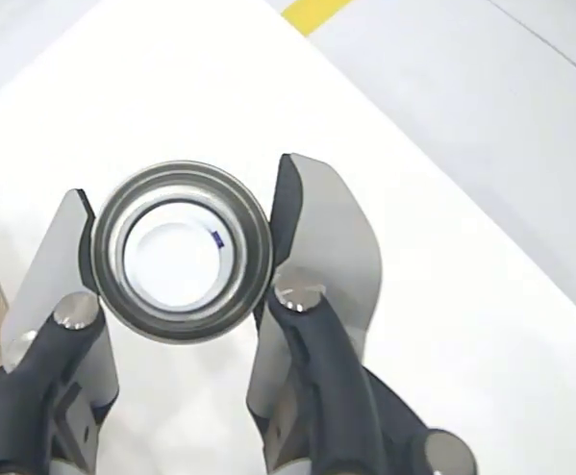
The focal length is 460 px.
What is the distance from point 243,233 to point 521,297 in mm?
276

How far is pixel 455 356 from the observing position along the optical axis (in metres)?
0.327

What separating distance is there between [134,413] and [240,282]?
0.301 metres

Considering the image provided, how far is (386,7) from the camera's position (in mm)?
1018

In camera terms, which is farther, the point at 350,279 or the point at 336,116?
the point at 336,116

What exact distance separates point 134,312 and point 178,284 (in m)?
0.011

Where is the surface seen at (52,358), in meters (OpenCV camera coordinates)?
(-0.040, 0.022, 0.077)

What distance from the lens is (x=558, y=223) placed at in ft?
2.957

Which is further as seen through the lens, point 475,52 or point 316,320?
point 475,52

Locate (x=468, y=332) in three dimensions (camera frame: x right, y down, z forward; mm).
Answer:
(113, 61, 328)

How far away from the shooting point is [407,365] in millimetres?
330

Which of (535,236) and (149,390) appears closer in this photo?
(149,390)

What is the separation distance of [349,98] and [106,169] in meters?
0.213

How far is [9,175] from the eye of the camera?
397mm

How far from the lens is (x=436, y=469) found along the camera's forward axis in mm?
71

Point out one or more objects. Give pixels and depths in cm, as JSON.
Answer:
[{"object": "metal-rimmed can", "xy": [184, 263], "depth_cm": 9.8}]

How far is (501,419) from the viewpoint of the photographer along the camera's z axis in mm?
317

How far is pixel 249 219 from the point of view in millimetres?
104
